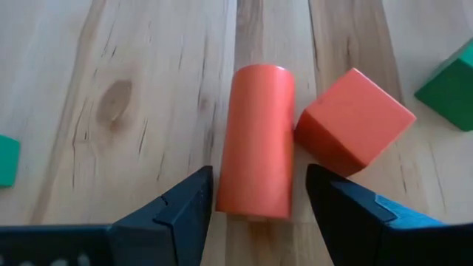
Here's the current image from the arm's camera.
- What's the straight-line gap from fingertip to the red block @ (353, 121)?
- Estimated at 44 mm.
- Which way should you move, and how far in each direction, so you point directly at the green cube @ (9, 144)?
- Just 127 mm to the left and 8 mm up.
- What's the horizontal offset of the red cylinder @ (255, 185) from the tool tip in this view?
- Best guess: 5 mm to the left.
- What is the depth gap between the gripper fingertips and the green cube @ (9, 144), along the approach direction only?
- Around 14 mm to go.
